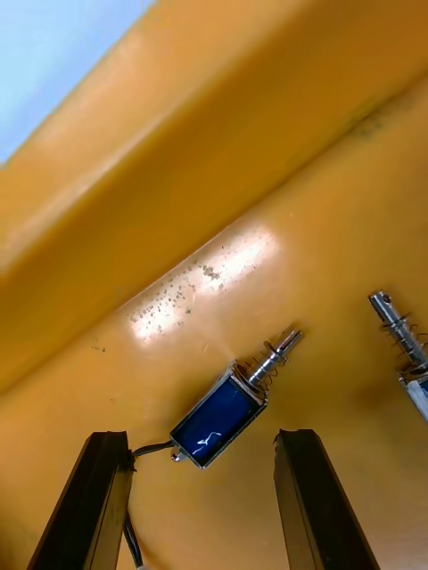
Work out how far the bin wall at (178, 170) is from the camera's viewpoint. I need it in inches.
2.5
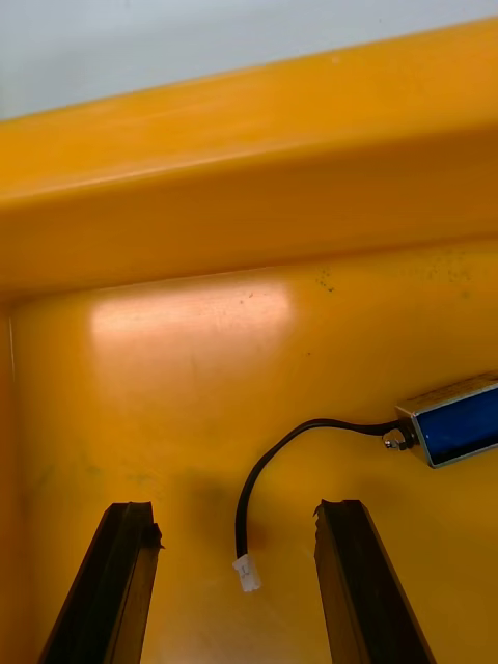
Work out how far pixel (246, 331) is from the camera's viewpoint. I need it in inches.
5.0
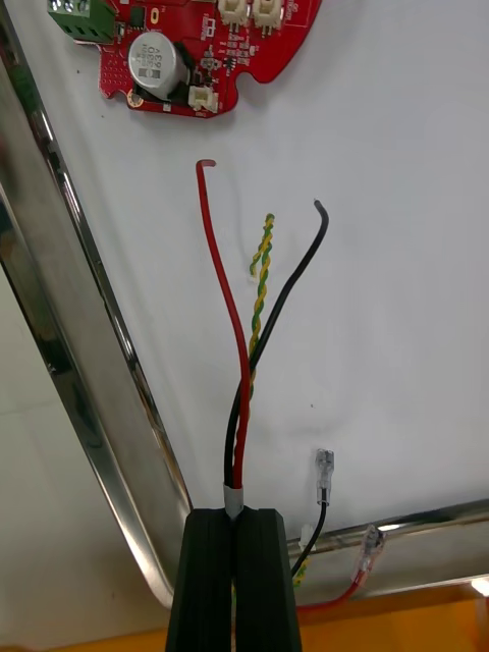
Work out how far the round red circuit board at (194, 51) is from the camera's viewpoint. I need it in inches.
5.2
